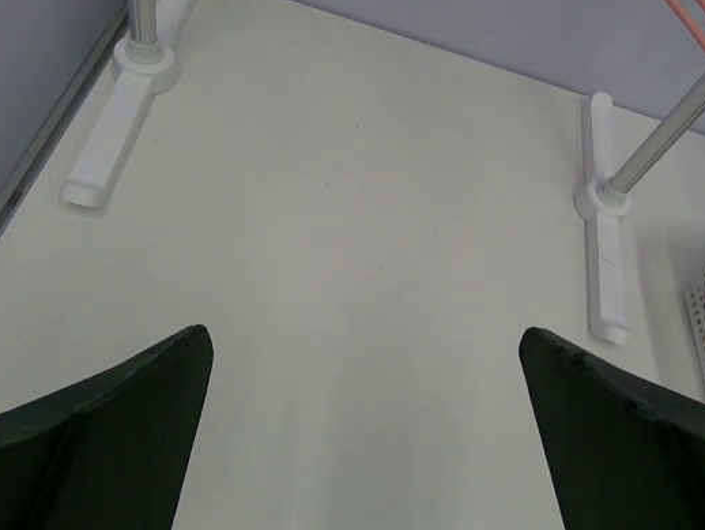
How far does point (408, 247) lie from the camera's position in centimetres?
52.1

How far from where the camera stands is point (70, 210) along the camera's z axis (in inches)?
18.11

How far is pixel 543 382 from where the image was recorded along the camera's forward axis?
0.133 metres

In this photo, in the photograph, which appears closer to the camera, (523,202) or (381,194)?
(381,194)

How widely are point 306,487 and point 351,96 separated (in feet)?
1.386

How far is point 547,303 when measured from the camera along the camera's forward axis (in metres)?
0.523

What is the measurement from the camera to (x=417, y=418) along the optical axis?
433 millimetres

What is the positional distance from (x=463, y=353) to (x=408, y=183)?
0.193 meters

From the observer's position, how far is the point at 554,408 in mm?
126

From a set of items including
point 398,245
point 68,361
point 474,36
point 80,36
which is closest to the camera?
point 68,361

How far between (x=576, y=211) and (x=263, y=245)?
0.360 meters

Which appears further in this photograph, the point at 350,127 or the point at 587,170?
the point at 587,170

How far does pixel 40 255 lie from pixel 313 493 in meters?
0.287

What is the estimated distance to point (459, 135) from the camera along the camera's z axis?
2.034 feet

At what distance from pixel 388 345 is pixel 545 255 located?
0.699ft

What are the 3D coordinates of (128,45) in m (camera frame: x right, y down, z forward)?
(-0.215, -0.211, 0.521)

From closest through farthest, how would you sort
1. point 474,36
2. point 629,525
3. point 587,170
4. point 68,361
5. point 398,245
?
1. point 629,525
2. point 68,361
3. point 398,245
4. point 587,170
5. point 474,36

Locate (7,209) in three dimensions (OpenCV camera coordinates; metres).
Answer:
(-0.300, -0.049, 0.473)

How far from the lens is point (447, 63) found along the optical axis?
2.250 ft

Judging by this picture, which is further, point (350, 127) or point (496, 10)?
point (496, 10)

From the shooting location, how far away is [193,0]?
0.620 metres

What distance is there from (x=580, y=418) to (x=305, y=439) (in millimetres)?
324

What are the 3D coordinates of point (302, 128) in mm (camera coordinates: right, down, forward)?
(-52, -144, 568)
